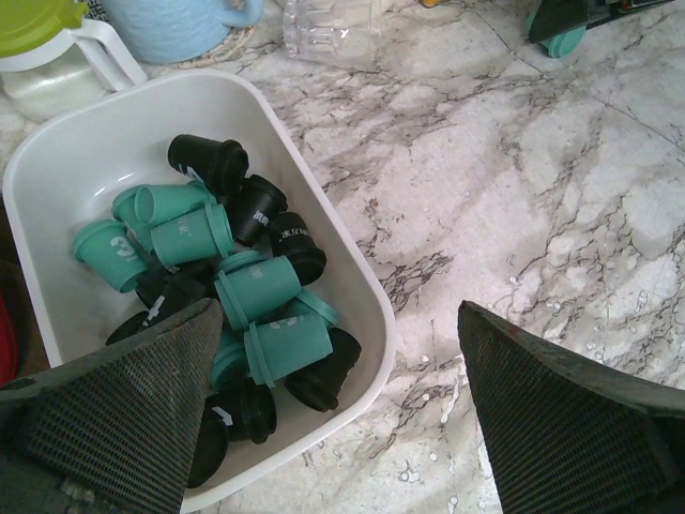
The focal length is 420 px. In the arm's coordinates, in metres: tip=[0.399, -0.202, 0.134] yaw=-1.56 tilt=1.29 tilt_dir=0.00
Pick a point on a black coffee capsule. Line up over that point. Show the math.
Black coffee capsule: pixel (317, 382)
Spot straight below the gripper: (325, 352)
Gap right in the picture ~ -0.004 m
Gap up in the picture ~ -0.014 m
Picture right, in the arm's axes = (cos(yaw), sin(yaw)) = (cos(-1.56), sin(-1.56)) = (0.011, -1.000)
Picture up, in the arm's axes = (-sin(yaw), cos(yaw)) = (1.000, 0.011)
Move = gap right * picture right + gap up * picture up = -0.004 * (0.011, -1.000) + (-0.014) * (1.000, 0.011) = (-0.014, 0.004) m
New position = tip + move = (0.399, -0.202) + (-0.014, 0.004) = (0.385, -0.198) m
Distance to move = sqrt((-0.014)**2 + 0.004**2) = 0.015 m
Lined up to begin with (within 0.02 m)? 0.015 < 0.02, so yes
